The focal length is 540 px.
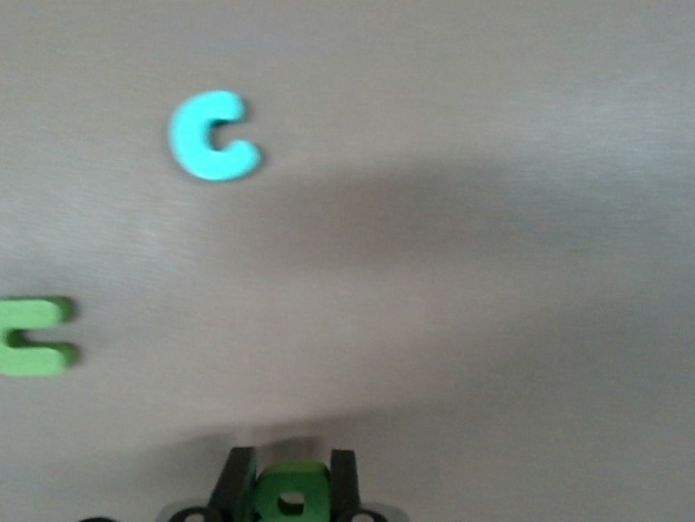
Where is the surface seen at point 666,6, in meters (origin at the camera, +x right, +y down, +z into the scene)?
(0.095, -0.076, 0.167)

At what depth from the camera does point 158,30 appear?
0.518 ft

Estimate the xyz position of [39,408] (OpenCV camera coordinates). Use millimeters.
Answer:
(-98, 47, 163)

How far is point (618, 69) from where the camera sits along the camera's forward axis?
0.550 feet

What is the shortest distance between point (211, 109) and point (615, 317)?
5.54 inches

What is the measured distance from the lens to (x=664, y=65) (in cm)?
16.9

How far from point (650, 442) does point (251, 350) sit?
0.14 m

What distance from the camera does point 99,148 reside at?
15.9 cm

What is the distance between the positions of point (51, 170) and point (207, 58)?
0.06 m

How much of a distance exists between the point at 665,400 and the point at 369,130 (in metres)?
0.13

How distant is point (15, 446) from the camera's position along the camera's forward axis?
0.534 feet

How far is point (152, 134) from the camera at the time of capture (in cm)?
16.0

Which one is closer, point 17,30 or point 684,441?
point 17,30

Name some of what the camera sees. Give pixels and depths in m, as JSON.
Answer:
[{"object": "green letter", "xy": [25, 335], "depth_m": 0.161}]

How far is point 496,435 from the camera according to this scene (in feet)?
0.57

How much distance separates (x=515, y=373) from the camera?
0.565ft
